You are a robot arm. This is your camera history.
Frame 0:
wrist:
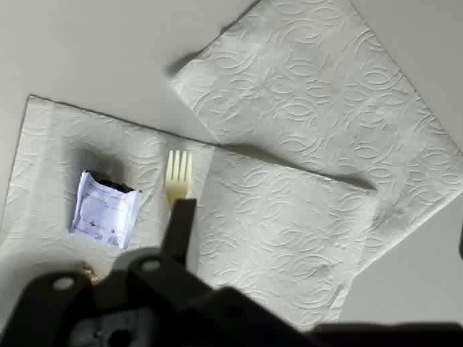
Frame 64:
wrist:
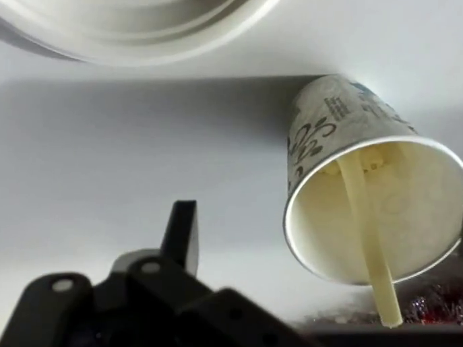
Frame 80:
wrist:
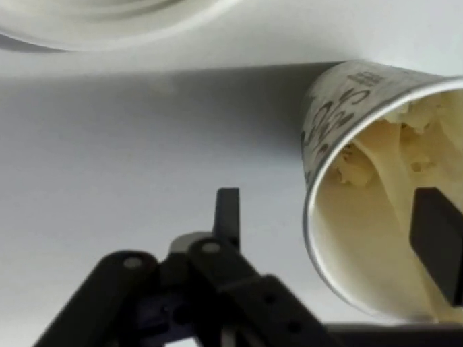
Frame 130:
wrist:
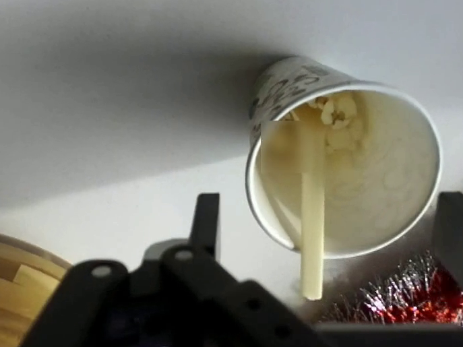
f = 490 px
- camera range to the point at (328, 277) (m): 0.38
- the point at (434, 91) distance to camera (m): 0.33
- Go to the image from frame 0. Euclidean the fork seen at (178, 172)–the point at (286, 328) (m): 0.40
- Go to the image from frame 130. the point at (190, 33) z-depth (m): 0.30
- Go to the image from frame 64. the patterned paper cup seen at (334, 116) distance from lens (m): 0.25
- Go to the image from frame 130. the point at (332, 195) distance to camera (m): 0.26
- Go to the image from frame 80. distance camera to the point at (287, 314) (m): 0.09
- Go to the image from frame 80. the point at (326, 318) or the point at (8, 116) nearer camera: point at (8, 116)
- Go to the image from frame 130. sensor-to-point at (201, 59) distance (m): 0.30
